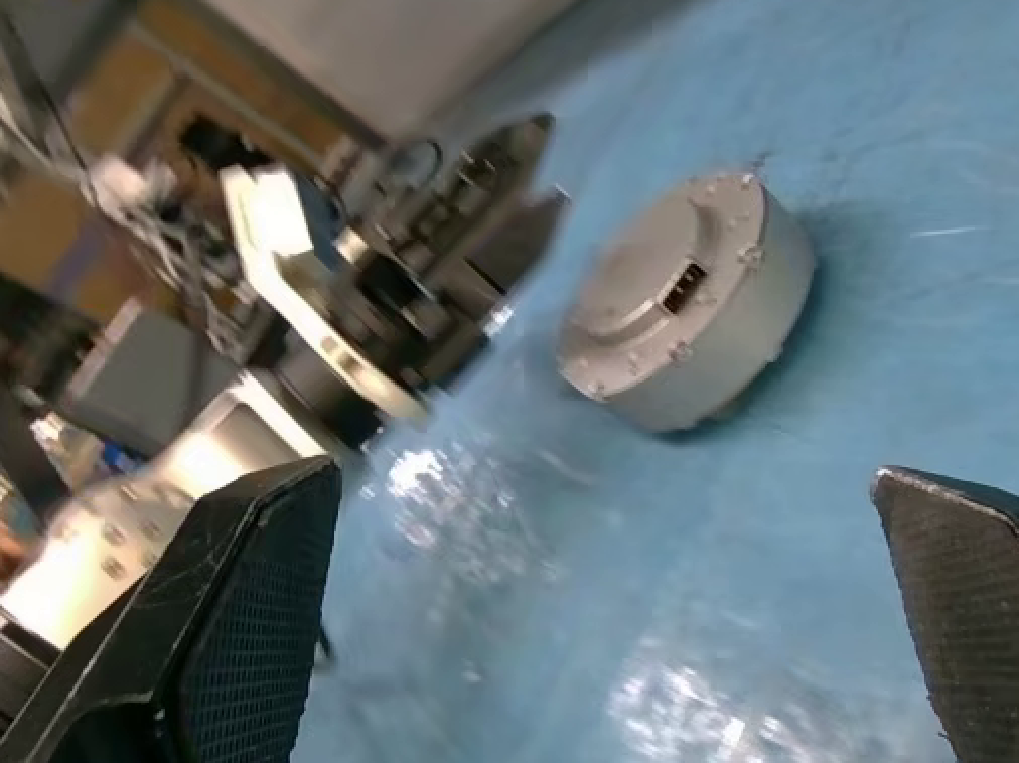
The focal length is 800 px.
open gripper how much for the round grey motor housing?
approx. 8.3cm
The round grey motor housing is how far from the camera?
approx. 24.4cm
